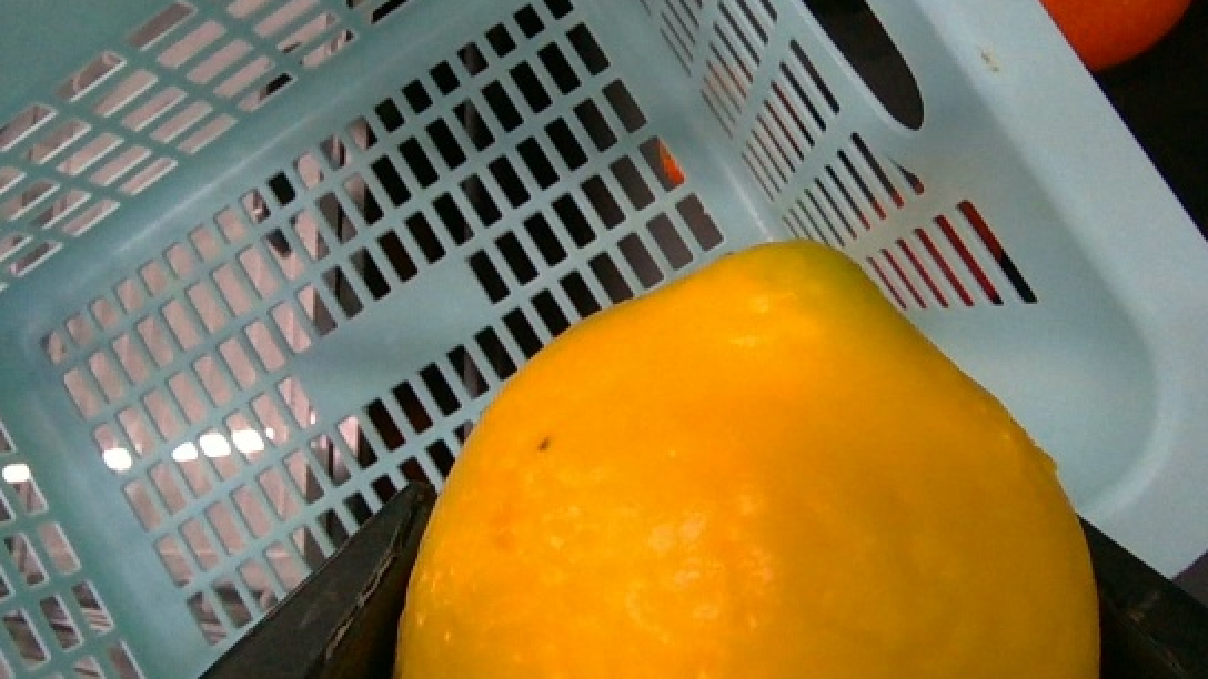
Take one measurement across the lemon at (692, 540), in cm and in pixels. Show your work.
Actual size: about 5.8 cm
Opposite edges: (423, 540), (1084, 540)
Size in pixels = 1084 - 423 = 661 px
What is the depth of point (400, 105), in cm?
35.7
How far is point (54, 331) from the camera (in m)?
0.371
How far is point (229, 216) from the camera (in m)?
0.365
